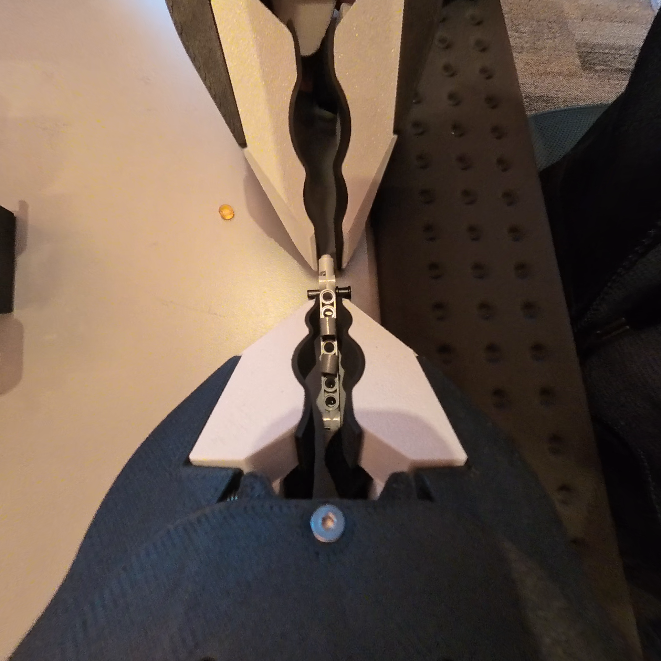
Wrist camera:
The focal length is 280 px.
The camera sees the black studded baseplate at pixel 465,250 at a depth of 15 cm.
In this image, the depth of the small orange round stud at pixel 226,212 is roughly 16 cm.
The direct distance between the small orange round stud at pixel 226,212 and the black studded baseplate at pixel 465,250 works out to 13 cm.
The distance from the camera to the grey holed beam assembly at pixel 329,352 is 12 cm.
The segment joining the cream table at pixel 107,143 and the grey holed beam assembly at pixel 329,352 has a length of 18 cm.
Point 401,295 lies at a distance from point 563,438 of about 10 cm.
